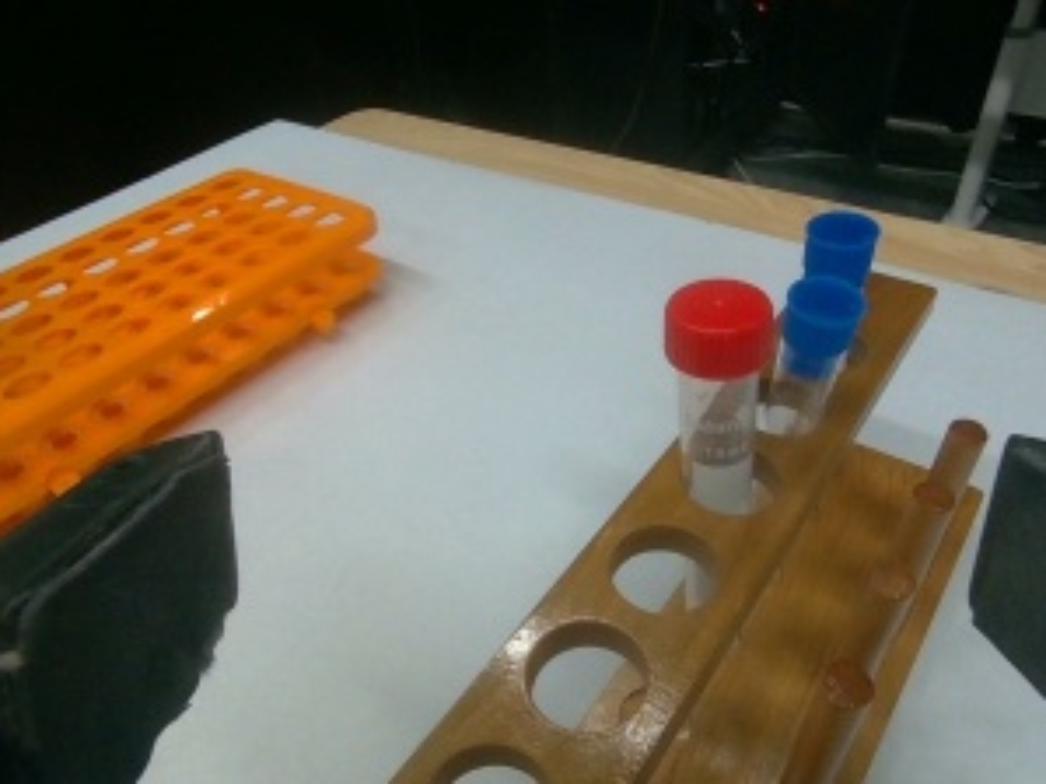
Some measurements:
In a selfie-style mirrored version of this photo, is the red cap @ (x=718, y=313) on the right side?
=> no
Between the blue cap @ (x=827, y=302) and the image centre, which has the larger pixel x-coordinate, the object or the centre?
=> the object
